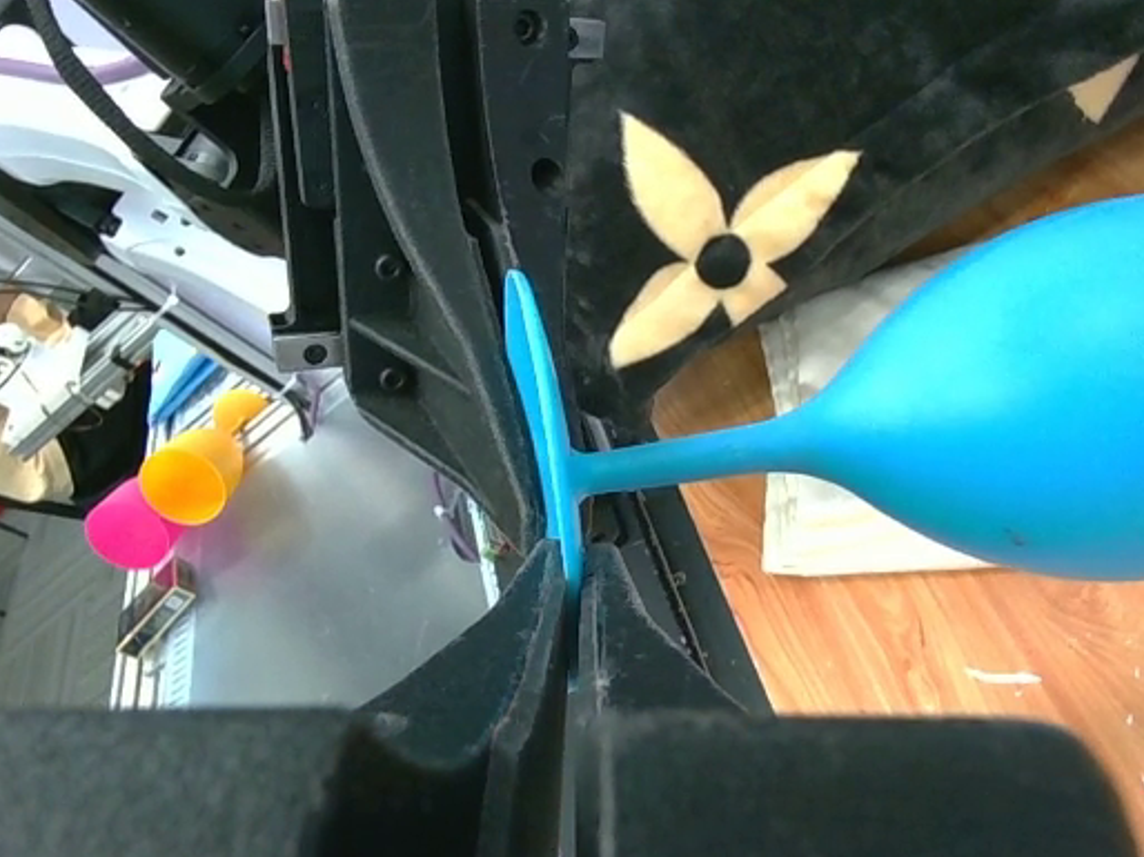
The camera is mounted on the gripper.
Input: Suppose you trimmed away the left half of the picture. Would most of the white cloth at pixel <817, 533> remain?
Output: yes
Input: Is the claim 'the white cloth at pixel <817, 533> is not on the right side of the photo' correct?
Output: no
